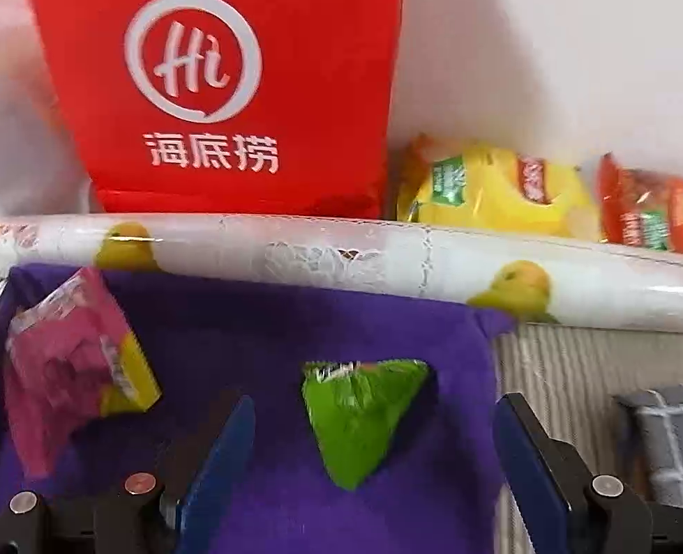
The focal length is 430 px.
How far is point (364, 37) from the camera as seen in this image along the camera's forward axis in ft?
0.631

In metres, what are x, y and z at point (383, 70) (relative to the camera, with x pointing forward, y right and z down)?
(0.207, 0.020, -0.109)

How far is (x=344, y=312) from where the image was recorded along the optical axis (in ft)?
0.837

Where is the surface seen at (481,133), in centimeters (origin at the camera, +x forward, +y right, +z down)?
(35.3, 12.3, -12.9)

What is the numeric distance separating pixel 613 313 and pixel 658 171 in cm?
21.7

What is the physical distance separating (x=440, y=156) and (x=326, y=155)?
10.9 cm

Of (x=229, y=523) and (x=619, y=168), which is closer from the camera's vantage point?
(x=229, y=523)

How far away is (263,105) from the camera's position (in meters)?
0.228

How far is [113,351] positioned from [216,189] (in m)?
0.128

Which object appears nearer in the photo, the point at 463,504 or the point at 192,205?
the point at 463,504

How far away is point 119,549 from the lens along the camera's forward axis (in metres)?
0.053

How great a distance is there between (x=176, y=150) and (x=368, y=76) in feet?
0.440

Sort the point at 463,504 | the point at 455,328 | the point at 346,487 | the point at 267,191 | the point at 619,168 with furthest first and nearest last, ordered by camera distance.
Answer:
the point at 619,168 > the point at 267,191 > the point at 455,328 > the point at 346,487 > the point at 463,504

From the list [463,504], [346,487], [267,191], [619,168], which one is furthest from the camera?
[619,168]

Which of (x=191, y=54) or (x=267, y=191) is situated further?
(x=267, y=191)

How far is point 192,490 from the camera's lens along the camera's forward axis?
7.0 centimetres

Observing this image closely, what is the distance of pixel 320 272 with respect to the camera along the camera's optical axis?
24.9cm

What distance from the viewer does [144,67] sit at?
0.211m

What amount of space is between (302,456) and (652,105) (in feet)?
1.344

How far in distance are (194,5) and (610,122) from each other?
1.158ft

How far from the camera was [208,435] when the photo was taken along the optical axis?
0.280ft

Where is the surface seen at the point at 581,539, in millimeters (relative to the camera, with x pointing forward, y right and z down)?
(57, 42, 47)

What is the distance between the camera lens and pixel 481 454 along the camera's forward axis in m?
0.195
